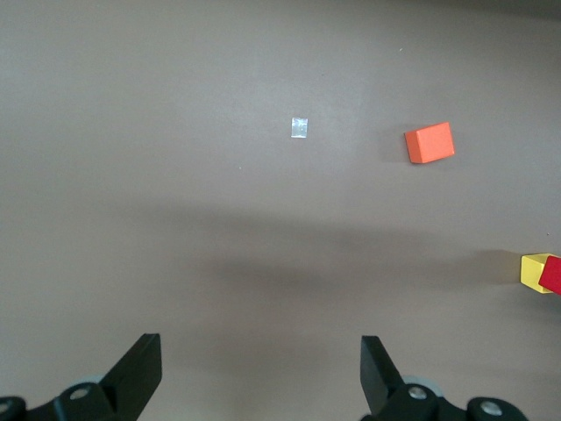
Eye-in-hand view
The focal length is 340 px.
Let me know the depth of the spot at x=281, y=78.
Approx. 0.527 metres
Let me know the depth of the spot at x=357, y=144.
Approx. 0.545 metres
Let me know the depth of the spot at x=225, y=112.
Approx. 0.534 metres
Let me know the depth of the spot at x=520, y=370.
Approx. 0.615 metres
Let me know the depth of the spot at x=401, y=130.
Approx. 0.542 metres
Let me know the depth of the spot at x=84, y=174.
Approx. 0.547 metres
